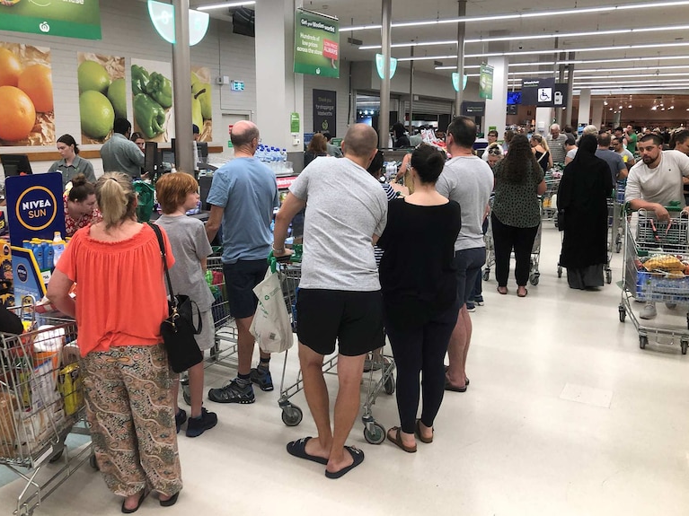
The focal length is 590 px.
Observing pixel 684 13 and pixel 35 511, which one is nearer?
pixel 35 511

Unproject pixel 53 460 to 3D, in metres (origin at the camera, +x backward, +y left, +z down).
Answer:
(-2.99, 1.49, 1.04)

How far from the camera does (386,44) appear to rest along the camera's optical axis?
34.7 feet

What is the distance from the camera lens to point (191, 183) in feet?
10.2

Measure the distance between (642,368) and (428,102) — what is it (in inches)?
1006

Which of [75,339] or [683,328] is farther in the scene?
[683,328]

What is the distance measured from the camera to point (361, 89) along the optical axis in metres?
22.2

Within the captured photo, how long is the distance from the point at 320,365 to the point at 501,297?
3829 mm

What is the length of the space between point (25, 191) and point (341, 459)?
6.95 ft

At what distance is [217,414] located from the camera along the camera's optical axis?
356 cm

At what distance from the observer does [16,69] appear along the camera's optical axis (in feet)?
32.1

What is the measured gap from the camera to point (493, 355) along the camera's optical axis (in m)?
4.58

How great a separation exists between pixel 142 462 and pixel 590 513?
202cm

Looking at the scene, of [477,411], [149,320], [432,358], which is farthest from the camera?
[477,411]

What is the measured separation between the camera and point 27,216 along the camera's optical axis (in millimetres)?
3014

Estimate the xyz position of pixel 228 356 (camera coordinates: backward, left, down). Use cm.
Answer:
(-441, 87, 74)

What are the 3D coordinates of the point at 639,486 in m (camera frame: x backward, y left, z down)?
(-2.87, -1.43, 1.11)

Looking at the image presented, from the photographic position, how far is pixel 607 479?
115 inches

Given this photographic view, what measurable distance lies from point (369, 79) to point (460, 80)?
323 inches

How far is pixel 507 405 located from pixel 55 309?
2.67m

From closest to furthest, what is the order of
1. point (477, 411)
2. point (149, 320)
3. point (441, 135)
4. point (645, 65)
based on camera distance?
point (149, 320) < point (477, 411) < point (441, 135) < point (645, 65)

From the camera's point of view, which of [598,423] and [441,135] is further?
[441,135]

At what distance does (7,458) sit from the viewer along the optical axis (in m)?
2.40
